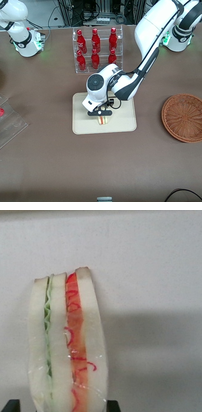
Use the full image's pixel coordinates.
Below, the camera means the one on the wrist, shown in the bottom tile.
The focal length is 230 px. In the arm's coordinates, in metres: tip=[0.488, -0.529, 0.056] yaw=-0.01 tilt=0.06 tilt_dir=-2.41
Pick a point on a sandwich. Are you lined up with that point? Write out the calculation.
Sandwich: at (68, 355)
Spot straight below the gripper: (64, 409)
Gap right in the picture ≈ 0.005 m
Gap up in the picture ≈ 0.042 m
Picture right, in the arm's axes = (cos(yaw), sin(yaw)) = (cos(-0.01), sin(-0.01)) = (1.000, -0.010)
Picture up, in the arm's axes = (-sin(yaw), cos(yaw)) = (0.010, 1.000)
Move = gap right * picture right + gap up * picture up = 0.005 * (1.000, -0.010) + 0.042 * (0.010, 1.000) = (0.005, 0.042) m
Goal = tip + move = (0.488, -0.529) + (0.005, 0.042) = (0.493, -0.487) m
Length of the move = sqrt(0.005^2 + 0.042^2) = 0.042 m
Lined up (within 0.02 m)? 0.042 >= 0.02, so no
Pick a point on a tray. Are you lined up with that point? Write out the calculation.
Tray: at (188, 277)
Spot straight below the gripper: (64, 409)
Gap right in the picture ≈ 0.099 m
Gap up in the picture ≈ 0.091 m
Picture right, in the arm's axes = (cos(yaw), sin(yaw)) = (cos(-0.01), sin(-0.01)) = (1.000, -0.010)
Picture up, in the arm's axes = (-sin(yaw), cos(yaw)) = (0.010, 1.000)
Move = gap right * picture right + gap up * picture up = 0.099 * (1.000, -0.010) + 0.091 * (0.010, 1.000) = (0.100, 0.090) m
Goal = tip + move = (0.488, -0.529) + (0.100, 0.090) = (0.588, -0.439) m
Length of the move = sqrt(0.100^2 + 0.090^2) = 0.135 m
Lined up (within 0.02 m)? 0.135 >= 0.02, so no
